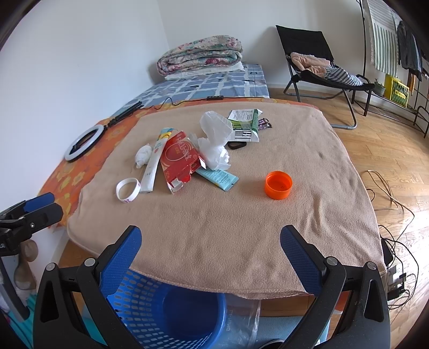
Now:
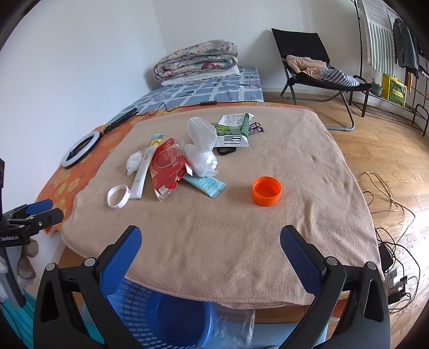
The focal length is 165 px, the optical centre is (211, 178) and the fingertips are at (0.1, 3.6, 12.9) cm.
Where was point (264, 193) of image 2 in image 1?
[277, 187]
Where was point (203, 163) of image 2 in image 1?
[217, 156]
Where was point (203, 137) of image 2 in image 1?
[217, 131]
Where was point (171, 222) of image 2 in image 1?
[185, 216]
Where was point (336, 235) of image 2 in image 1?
[342, 228]
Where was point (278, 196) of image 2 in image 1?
[289, 191]
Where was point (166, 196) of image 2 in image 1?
[178, 189]
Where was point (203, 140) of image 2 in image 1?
[217, 134]
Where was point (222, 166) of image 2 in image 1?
[234, 160]
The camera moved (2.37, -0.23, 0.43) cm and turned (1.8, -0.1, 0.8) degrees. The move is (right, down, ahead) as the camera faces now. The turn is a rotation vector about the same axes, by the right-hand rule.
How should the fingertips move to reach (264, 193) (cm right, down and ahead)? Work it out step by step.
In image 1: (277, 187)
Lens distortion: small
Corrected for the turn = (277, 187) rotated by (-1.8, 0.1, -0.8) degrees = (278, 191)
Disparity in x = 278 - 264 = 14 px
Pixels from centre = 278 - 211 = 67 px
Depth = (focal length * move right - pixels from centre * move ahead) / disparity = (165 * 2.37 - 67 * 0.43) / 14 = (391.05 - 28.81) / 14 = 362.24 / 14 = 25.9 cm
Right of the camera: about 8.8 cm
Down from the camera: about 2.5 cm
From the fingertips = (right, down, depth) - fingertips = (8.8, 2.5, 25.9) - (0.1, 3.6, 12.9) = (8.7, -1.1, 13.0) cm
Between the fingers? no
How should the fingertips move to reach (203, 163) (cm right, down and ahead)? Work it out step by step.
In image 1: (217, 156)
Lens distortion: small
Corrected for the turn = (217, 156) rotated by (-1.8, 0.1, -0.8) degrees = (217, 161)
Disparity in x = 217 - 203 = 14 px
Pixels from centre = 217 - 211 = 6 px
Depth = (focal length * move right - pixels from centre * move ahead) / disparity = (165 * 2.37 - 6 * 0.43) / 14 = (391.05 - 2.58) / 14 = 388.47 / 14 = 27.7 cm
Right of the camera: about -1.2 cm
Down from the camera: about -2.6 cm
From the fingertips = (right, down, depth) - fingertips = (-1.2, -2.6, 27.7) - (0.1, 3.6, 12.9) = (-1.3, -6.2, 14.8) cm
Between the fingers? no
